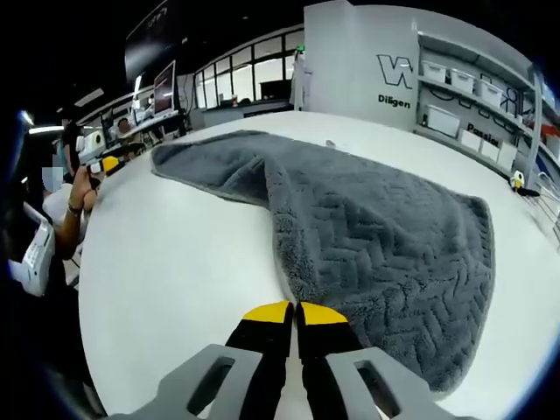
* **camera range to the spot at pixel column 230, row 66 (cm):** 381.4
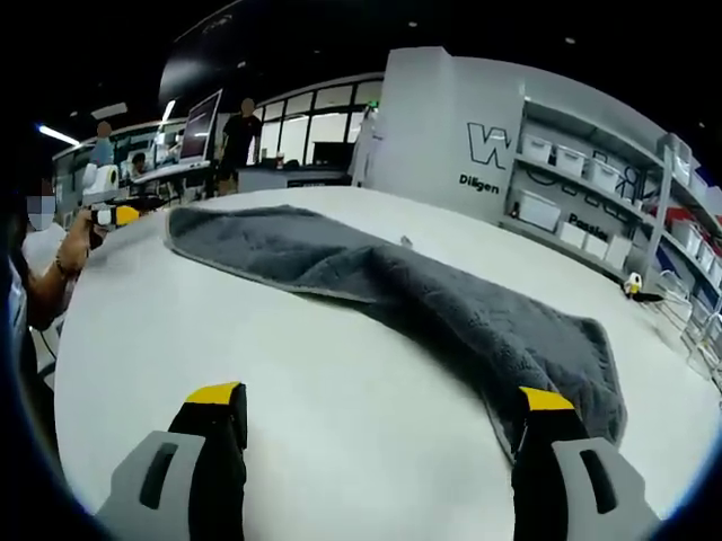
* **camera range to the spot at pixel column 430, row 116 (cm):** 224.1
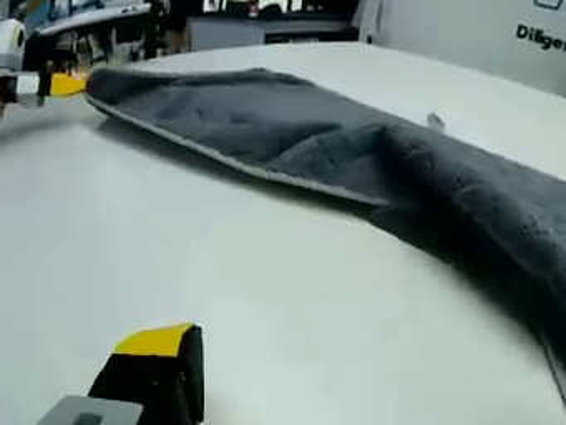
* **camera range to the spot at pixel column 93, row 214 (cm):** 23.5
